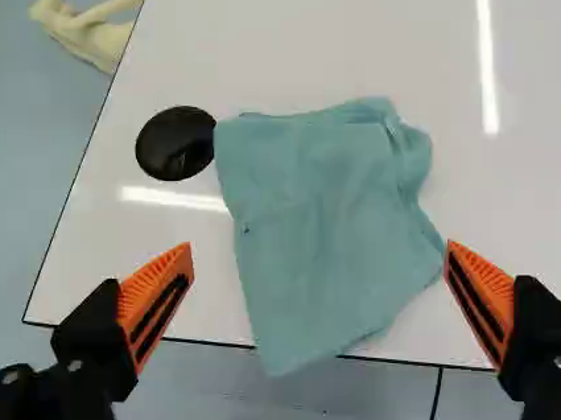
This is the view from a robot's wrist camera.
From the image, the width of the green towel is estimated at 7 in.
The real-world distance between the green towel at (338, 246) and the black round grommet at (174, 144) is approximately 8 in.
